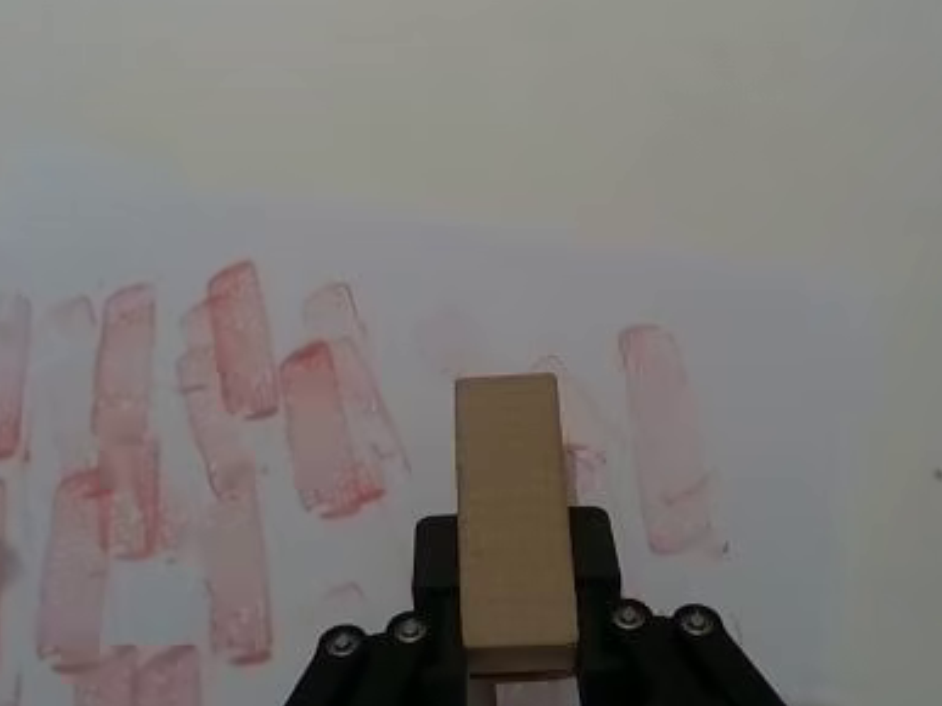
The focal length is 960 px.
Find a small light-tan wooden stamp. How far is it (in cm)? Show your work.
Pixel: (514, 524)
Endpoints: (510, 377), (520, 676)
Span in pixels = sqrt((520 - 510)^2 + (676 - 377)^2) = 299 px
Physical span: about 4.8 cm
Distance = focal length * physical span / span in pixels = 960 * 4.8 / 299 = 15.4 cm
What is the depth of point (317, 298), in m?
0.23
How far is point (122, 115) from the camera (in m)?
0.27
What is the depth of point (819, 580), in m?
0.18
